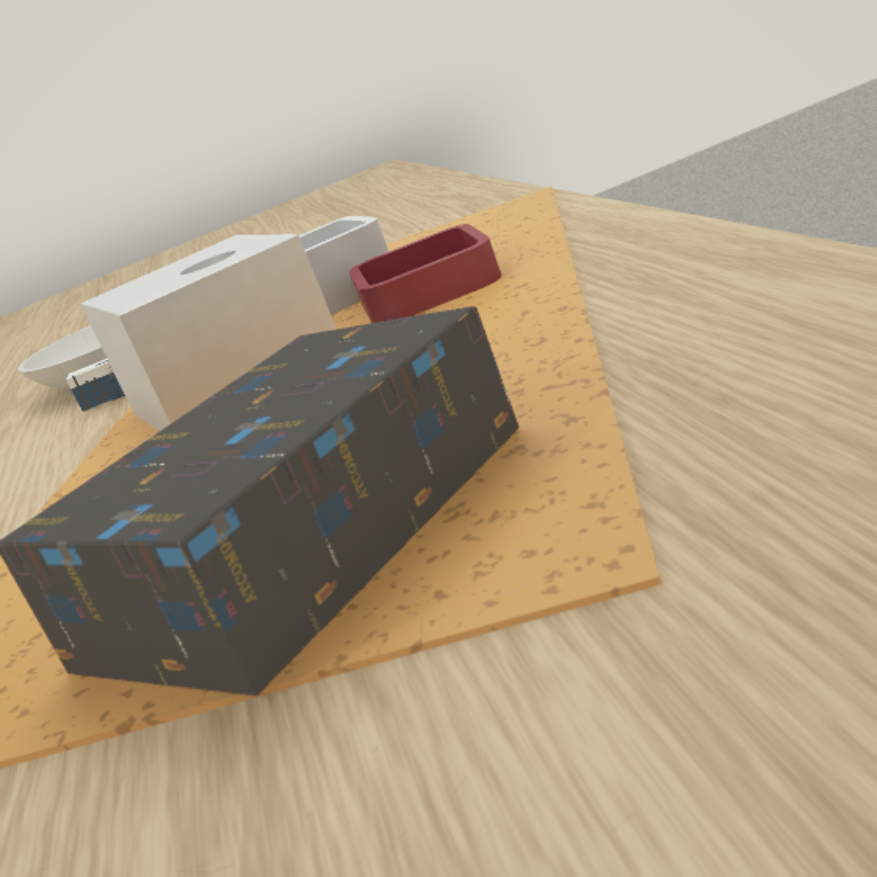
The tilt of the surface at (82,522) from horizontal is 0°.
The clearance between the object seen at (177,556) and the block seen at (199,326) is 115 millimeters.
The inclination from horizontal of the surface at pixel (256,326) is 90°.
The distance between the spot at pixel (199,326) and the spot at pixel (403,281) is 121 millimeters.
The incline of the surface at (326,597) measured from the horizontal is 90°.
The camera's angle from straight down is 70°.
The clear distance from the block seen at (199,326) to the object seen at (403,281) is 33 millimeters.
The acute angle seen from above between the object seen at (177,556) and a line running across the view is 57°.
